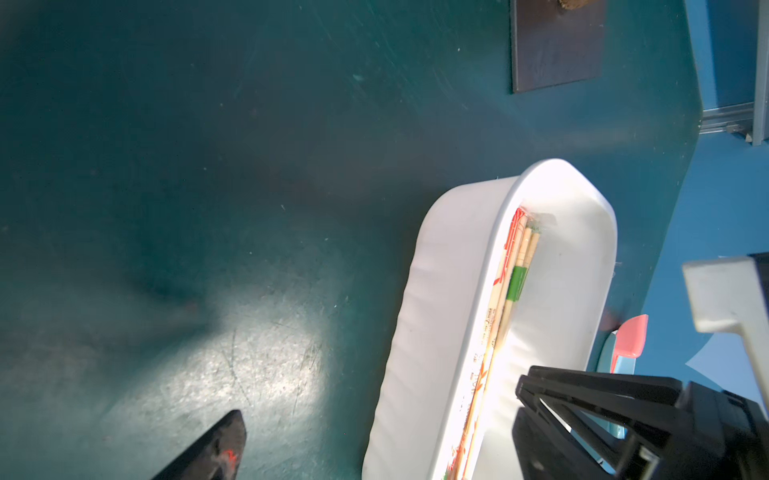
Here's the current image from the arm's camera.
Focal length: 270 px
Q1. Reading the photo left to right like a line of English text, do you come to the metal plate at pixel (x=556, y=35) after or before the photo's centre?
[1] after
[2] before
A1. [1]

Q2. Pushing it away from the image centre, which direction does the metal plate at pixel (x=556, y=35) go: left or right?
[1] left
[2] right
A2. [2]

